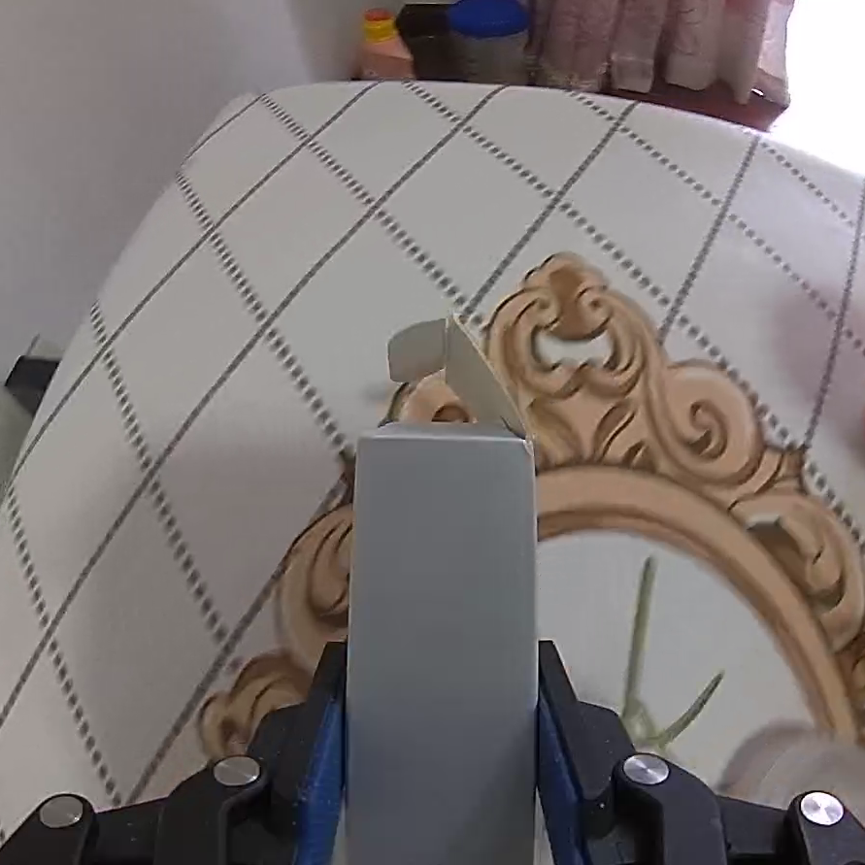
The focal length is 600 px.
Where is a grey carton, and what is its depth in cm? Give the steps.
Position in the image: (443, 698)
Opposite edges: (347, 641), (537, 644)
Span in the image = √((537 − 347)² + (644 − 641)²) = 190 px
Real span ≈ 3.2 cm
Depth = focal length × real span / span in the image = 600 × 3.2 / 190 = 10.1 cm
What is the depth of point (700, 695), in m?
0.140
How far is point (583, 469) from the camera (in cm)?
16.4
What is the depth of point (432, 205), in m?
0.203
